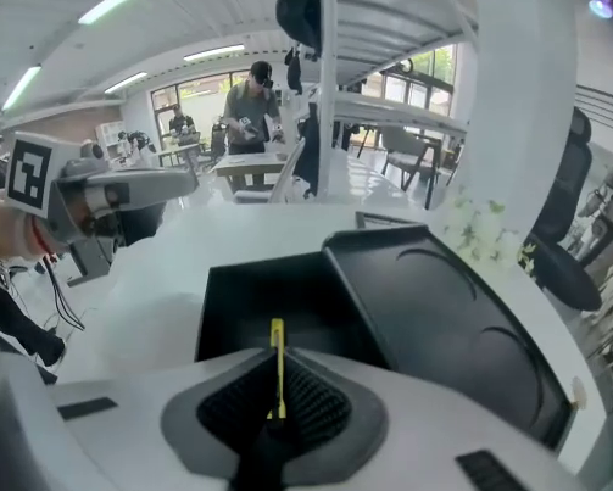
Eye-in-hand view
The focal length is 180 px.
Work out how far the box at 239,305 is from the camera's viewpoint. (in cm) That's 18.2 cm.
From where this photo was taken, how far away is the spot at pixel 386,247? (in cm) 18.8 cm, roughly.
What is the Euclidean distance between the box at 239,305 and the spot at pixel 237,213? (in cm) Straight line: 27.1 cm.
